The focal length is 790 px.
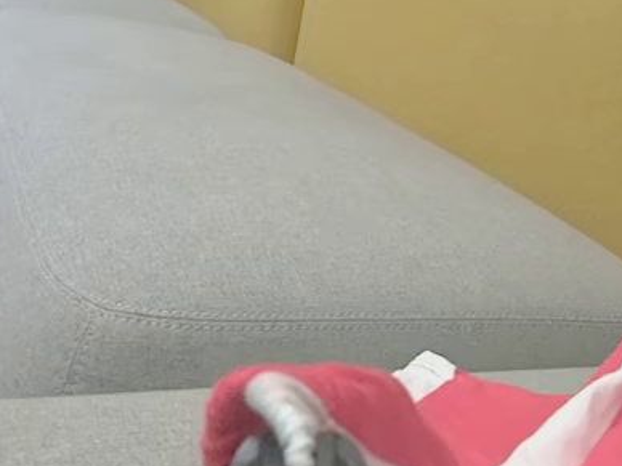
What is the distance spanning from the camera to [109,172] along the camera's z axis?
613 mm

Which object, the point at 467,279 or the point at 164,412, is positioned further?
the point at 467,279

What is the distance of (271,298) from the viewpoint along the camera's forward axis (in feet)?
1.643

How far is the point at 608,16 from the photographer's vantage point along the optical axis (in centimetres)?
87.8

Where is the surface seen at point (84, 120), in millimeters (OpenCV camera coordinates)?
(-203, -98, 732)

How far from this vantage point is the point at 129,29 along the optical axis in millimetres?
1256

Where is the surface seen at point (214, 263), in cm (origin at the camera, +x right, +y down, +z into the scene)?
(-6.2, 2.0, 50.9)

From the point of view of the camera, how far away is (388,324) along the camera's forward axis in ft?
1.731

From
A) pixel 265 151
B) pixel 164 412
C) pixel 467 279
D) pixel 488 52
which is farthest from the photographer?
pixel 488 52

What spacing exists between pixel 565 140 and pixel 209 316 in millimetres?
567

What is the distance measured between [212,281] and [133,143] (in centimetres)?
22.7

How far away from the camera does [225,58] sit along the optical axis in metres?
1.193

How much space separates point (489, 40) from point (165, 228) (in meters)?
0.650

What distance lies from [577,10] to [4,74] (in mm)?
637

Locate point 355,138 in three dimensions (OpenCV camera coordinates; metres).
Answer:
(0.045, -0.093, 0.838)

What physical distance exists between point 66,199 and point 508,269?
33.3cm

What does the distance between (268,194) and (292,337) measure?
15.1cm

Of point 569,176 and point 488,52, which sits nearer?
point 569,176

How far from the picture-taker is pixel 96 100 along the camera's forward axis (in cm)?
79.4

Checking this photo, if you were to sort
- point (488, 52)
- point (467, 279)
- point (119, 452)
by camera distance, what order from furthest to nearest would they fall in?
point (488, 52), point (467, 279), point (119, 452)

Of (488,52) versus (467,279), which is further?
(488,52)

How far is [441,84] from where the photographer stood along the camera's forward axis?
1.132 meters

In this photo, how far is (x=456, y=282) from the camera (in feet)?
1.891
